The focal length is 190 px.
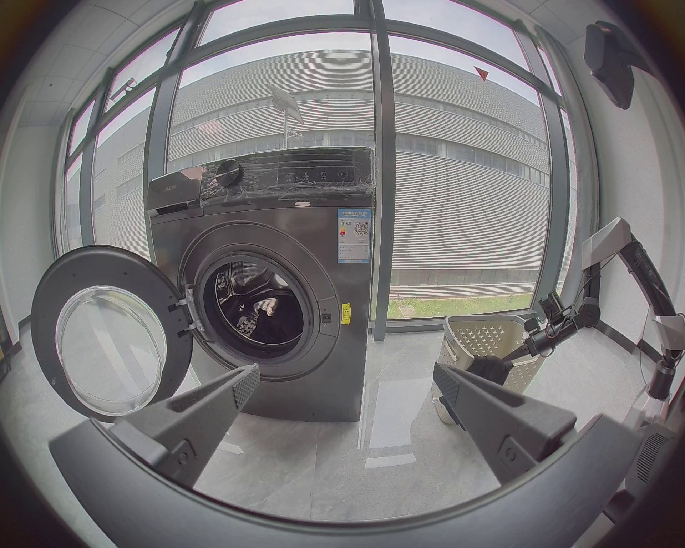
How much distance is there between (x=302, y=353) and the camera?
46.6cm

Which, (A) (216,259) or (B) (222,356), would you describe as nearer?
(A) (216,259)

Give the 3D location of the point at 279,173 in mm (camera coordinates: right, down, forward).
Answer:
(-122, -197, 331)

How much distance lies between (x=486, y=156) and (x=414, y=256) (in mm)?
819

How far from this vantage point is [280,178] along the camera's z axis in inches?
13.06

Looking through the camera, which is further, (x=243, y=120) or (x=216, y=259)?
(x=243, y=120)

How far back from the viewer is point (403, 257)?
41.54 inches

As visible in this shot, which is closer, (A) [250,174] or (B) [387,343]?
(A) [250,174]

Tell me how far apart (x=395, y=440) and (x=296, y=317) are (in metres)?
0.558

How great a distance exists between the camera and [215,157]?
874 mm

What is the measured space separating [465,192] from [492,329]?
789 millimetres

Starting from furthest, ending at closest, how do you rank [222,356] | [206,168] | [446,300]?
[446,300]
[222,356]
[206,168]

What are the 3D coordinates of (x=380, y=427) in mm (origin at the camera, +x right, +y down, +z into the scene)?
(141, 564, 546)

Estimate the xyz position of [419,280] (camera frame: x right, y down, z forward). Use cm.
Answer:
(48.8, 4.5, 110.7)

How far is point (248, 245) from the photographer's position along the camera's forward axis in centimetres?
38.4

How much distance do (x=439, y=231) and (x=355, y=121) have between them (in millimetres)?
787

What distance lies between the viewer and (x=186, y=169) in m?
0.326

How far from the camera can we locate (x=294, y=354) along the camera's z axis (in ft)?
1.535

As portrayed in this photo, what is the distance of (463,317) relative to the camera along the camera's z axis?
630 mm

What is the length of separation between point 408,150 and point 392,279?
74.5 centimetres

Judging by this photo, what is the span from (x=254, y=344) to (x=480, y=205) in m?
1.385

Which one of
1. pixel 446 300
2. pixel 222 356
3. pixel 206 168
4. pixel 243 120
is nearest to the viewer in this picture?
pixel 206 168

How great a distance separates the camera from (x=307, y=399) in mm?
518
